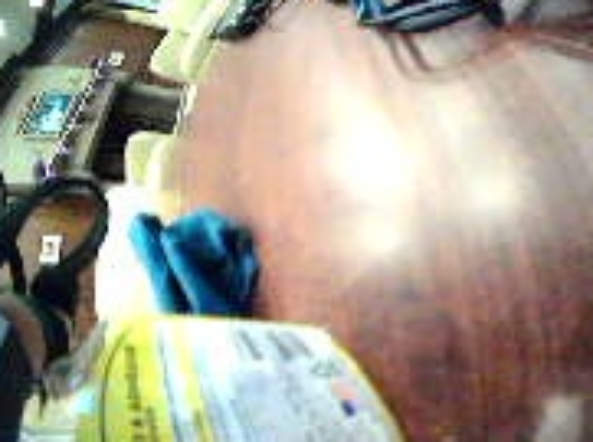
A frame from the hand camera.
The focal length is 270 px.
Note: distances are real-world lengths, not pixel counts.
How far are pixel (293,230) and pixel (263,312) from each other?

6.3 cm

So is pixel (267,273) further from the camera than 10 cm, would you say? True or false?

true

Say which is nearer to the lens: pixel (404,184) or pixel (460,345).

pixel (460,345)

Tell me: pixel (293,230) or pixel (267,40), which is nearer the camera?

pixel (293,230)

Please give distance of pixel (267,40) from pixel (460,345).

31.7 cm

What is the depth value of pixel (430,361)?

8.1 cm

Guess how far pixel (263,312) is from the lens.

17.8 cm

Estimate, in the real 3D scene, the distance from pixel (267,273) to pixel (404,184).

11.2 cm

